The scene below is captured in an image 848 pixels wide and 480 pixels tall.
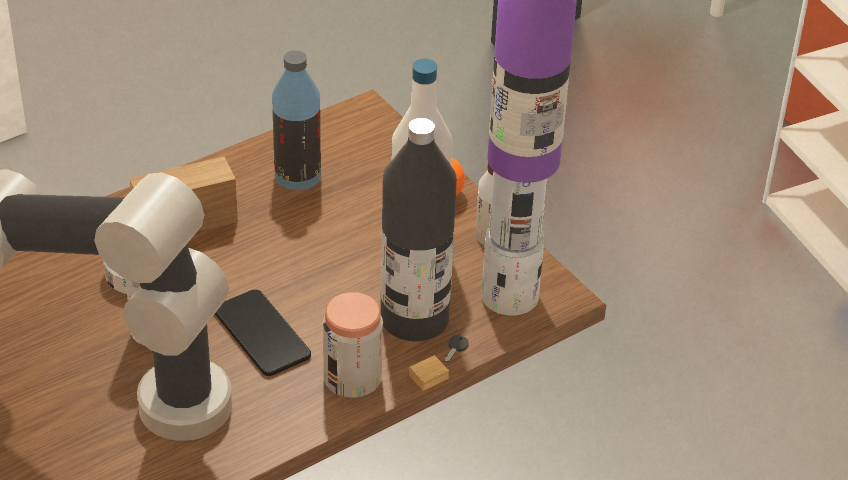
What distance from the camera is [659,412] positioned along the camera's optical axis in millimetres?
3116

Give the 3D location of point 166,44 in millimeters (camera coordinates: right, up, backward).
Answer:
(-537, 408, -3844)

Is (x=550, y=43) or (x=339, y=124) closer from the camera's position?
(x=550, y=43)

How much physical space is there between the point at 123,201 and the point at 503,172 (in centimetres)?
45.8

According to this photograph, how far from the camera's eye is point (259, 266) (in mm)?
2405

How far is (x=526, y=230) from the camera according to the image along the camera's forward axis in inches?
88.73

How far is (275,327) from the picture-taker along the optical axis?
231.1 cm

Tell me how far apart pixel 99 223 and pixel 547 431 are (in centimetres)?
123.6

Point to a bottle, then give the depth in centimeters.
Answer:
(296, 125), 244.3 centimeters

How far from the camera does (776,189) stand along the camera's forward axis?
3555 millimetres

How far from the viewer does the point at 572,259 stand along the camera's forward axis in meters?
3.391

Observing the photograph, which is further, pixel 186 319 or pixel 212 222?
pixel 212 222

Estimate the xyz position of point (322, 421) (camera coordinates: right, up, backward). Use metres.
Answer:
(-0.122, -0.218, -2.208)

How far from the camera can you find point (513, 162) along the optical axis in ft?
7.118

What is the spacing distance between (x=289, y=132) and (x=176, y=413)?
0.465 m

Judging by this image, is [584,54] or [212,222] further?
[584,54]

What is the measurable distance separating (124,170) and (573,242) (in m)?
0.873

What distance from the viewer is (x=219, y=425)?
2.188 m
